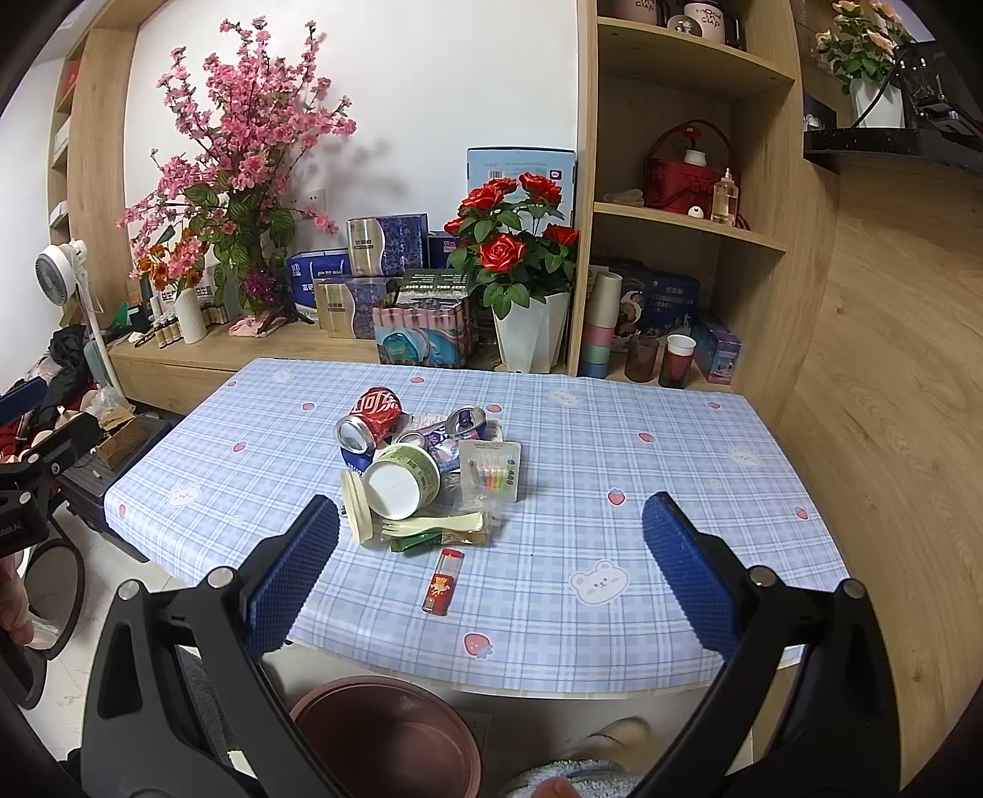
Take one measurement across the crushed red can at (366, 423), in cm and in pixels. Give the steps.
Actual span ≈ 10.5 cm
Opposite edges: (344, 449), (394, 393)
Span in pixels = √((394 − 344)² + (449 − 393)²) = 75 px
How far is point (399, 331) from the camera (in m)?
0.80
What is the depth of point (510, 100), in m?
0.79
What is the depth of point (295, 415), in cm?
63.9
